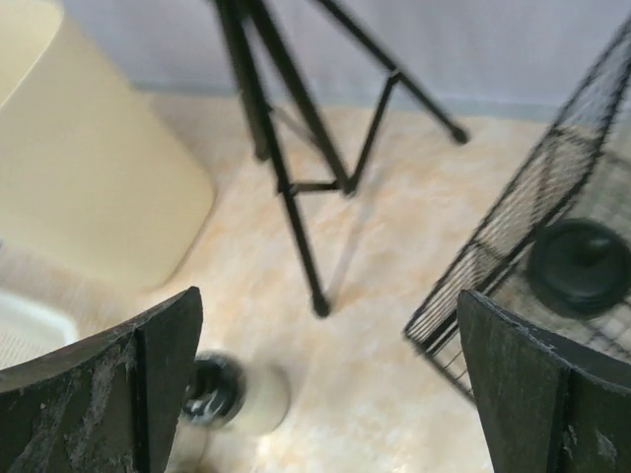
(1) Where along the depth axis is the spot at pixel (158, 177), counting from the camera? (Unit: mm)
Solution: 468
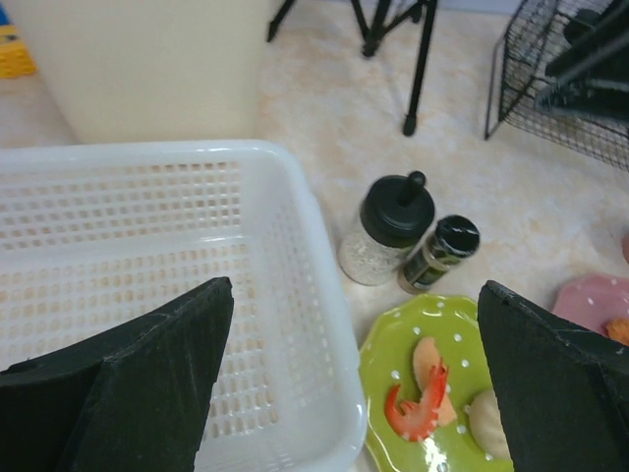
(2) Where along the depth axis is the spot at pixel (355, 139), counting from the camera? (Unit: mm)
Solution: 531
